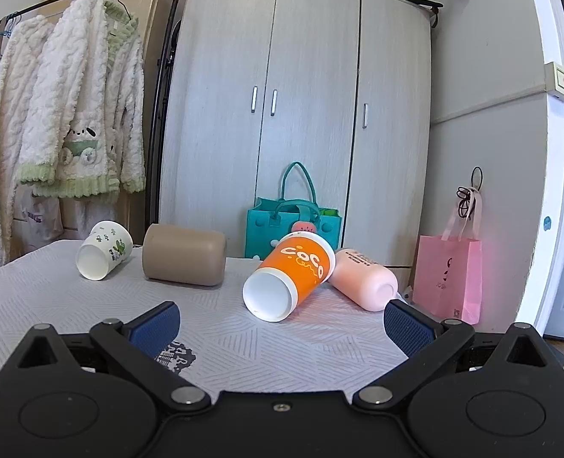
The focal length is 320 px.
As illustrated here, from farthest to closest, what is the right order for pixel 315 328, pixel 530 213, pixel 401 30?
pixel 401 30 > pixel 530 213 > pixel 315 328

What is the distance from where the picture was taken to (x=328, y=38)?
1.041 metres

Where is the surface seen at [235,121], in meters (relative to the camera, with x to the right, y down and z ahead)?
(-0.163, -0.375, 1.061)

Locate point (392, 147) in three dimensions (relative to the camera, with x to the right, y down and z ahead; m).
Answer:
(0.426, -0.316, 1.154)

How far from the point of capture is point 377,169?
1161 millimetres

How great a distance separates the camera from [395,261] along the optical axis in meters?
1.245

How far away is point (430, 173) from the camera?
1203 millimetres

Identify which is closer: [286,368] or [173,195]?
[286,368]

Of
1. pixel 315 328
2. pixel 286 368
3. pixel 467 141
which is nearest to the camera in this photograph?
pixel 286 368

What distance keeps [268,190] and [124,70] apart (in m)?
0.664

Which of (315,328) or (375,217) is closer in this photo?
(315,328)

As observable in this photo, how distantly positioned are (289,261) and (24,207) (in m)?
1.312

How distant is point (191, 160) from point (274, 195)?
0.319 metres

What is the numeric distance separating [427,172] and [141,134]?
3.680ft

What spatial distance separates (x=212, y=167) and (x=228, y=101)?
0.239 metres

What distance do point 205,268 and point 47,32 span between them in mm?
1004

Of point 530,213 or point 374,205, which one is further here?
point 374,205

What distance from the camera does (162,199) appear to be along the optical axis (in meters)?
1.076

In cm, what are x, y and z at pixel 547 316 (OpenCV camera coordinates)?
(73.5, 23.8, 62.5)

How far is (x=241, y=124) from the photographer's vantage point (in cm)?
106.6

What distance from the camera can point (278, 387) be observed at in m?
0.219

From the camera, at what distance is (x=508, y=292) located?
0.681 m

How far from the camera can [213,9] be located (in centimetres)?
95.8
